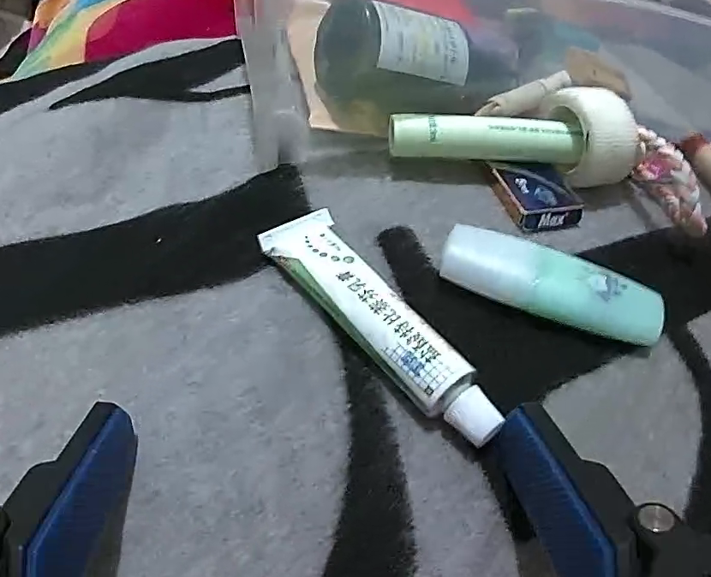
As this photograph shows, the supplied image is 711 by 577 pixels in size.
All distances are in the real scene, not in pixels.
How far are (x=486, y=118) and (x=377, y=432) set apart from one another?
121 mm

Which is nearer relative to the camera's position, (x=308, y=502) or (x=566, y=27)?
(x=308, y=502)

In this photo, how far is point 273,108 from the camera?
170 millimetres

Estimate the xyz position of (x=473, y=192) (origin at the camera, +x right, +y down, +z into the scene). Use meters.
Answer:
(0.044, -0.035, 0.189)

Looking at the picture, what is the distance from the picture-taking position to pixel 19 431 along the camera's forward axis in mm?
111

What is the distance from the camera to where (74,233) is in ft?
0.51

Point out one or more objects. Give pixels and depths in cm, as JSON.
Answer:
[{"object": "light green tube", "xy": [482, 138], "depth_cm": 18.0}, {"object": "dark bottle", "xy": [397, 46], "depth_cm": 16.3}, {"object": "mint bottle", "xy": [555, 282], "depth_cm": 14.3}, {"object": "small blue box", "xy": [538, 196], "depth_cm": 17.9}, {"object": "white ointment tube", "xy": [371, 324], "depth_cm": 13.2}]

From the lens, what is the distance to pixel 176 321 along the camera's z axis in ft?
0.46

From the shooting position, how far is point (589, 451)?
0.12 metres

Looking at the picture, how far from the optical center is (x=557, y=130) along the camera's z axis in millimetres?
182

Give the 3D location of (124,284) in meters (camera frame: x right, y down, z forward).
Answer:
(-0.068, -0.001, 0.145)

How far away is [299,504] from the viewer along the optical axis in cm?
11.0

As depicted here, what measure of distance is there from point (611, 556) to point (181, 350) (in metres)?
0.11

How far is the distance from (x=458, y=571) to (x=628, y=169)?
157 millimetres

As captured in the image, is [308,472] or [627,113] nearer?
[308,472]

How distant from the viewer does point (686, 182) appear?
0.522ft

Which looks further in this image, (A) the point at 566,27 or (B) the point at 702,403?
(A) the point at 566,27
